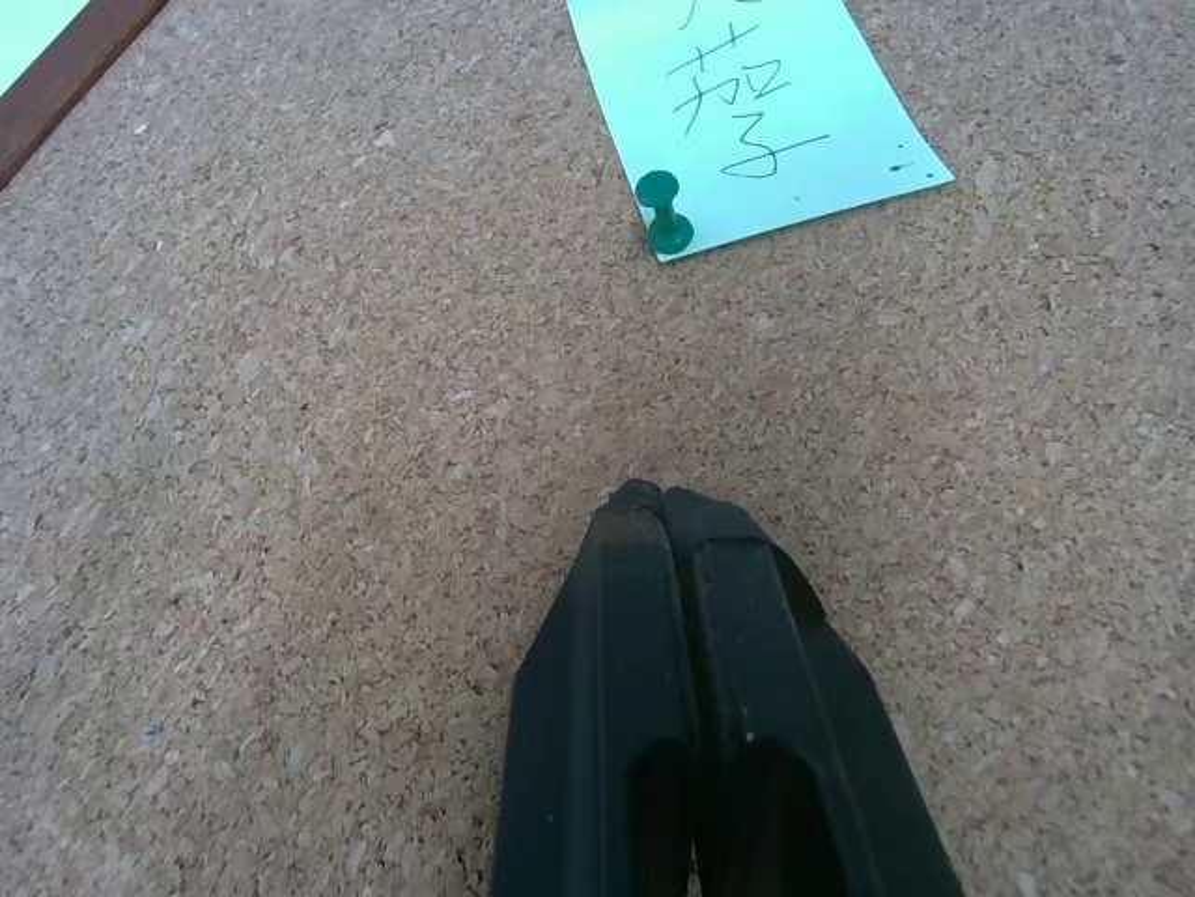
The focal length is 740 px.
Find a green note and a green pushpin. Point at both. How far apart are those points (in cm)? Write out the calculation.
Green note: at (760, 101), depth ≈ 13.5 cm
Green pushpin: at (669, 232), depth ≈ 12.2 cm
Offset in the image plane ≈ 3.4 cm
Depth offset = 13.5 - 12.2 = 1.3 cm
Straight-line distance = √(offset in the image plane² + depth offset²) = √(3.4² + 1.3²) = 3.6 cm
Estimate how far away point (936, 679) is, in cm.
9.2
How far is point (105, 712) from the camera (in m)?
0.106
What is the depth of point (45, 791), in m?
0.102
